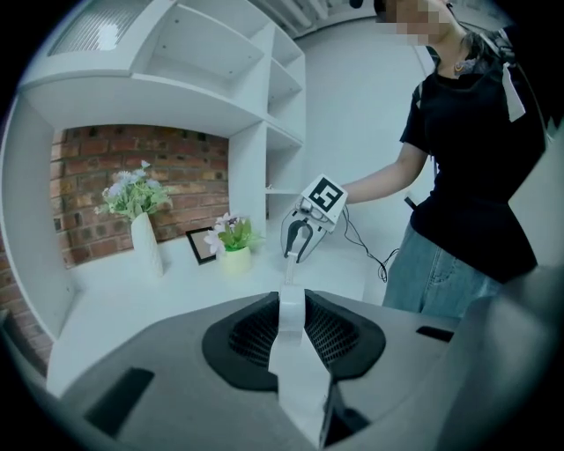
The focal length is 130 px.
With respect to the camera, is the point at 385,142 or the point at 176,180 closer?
the point at 176,180

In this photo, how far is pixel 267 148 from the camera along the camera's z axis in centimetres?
63.9

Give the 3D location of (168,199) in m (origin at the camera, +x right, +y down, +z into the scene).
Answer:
(-0.470, -0.102, 0.429)

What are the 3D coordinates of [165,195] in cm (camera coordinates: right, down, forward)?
(-37.4, -9.3, 32.4)

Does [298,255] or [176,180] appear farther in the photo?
[176,180]

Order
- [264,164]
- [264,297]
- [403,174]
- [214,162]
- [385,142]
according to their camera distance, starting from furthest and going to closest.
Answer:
1. [385,142]
2. [214,162]
3. [264,164]
4. [403,174]
5. [264,297]

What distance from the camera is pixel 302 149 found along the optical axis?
603 millimetres

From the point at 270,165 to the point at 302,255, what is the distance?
61.3 cm

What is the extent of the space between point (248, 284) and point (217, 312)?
0.307 m

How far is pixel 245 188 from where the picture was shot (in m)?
0.493

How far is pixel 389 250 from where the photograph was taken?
0.714 metres

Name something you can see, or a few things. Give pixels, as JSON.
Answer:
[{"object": "white tape measure case", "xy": [294, 352]}]

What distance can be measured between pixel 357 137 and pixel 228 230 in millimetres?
918

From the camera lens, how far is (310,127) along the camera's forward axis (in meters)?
0.866

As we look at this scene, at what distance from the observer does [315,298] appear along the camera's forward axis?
0.097m

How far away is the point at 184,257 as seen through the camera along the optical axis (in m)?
0.433

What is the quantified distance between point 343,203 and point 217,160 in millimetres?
602

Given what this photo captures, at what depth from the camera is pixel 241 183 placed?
0.503 metres
